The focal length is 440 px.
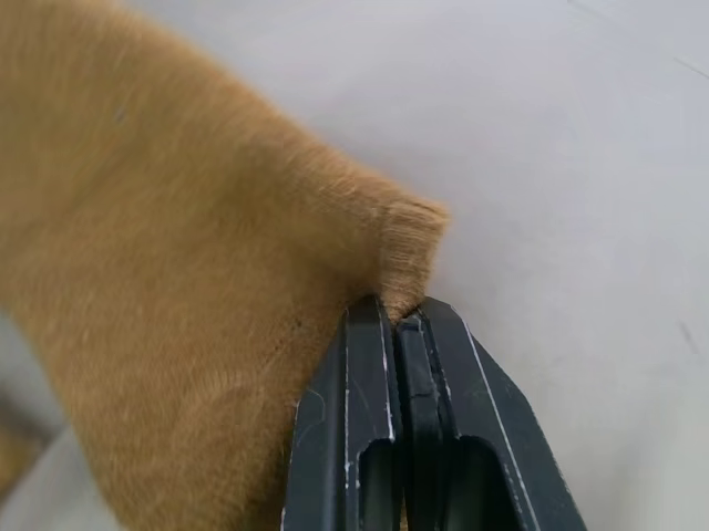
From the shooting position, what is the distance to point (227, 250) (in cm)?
10.1

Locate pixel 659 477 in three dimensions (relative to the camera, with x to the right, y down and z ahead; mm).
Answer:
(70, 48, 97)

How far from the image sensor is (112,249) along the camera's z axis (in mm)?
102

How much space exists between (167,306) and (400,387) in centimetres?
5.7

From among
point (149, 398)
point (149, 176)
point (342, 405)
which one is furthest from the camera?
point (149, 176)

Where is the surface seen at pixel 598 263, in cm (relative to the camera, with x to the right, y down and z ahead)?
(7.0, 0.0, 12.1)

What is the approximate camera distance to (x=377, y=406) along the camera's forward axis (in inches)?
2.42

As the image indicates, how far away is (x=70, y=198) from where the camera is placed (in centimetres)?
10.6

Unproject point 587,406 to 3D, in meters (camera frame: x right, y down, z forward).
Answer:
(0.056, 0.033, 0.102)

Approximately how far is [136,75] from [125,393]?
3.04 inches

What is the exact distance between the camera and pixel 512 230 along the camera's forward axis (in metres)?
0.119

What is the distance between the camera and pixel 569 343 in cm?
10.8

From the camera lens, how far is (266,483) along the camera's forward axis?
78 mm

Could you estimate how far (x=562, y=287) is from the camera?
11.5 centimetres

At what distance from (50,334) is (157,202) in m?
0.037

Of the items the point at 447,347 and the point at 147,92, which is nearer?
the point at 447,347

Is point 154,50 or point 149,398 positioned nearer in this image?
point 149,398

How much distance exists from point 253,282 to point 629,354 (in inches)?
3.76

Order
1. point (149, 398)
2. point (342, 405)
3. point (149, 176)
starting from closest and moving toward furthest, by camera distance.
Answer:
point (342, 405)
point (149, 398)
point (149, 176)

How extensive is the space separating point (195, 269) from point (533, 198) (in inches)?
3.74

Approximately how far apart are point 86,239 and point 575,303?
12.3cm

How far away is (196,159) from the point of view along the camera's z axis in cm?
10.6

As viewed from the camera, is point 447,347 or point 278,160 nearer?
point 447,347
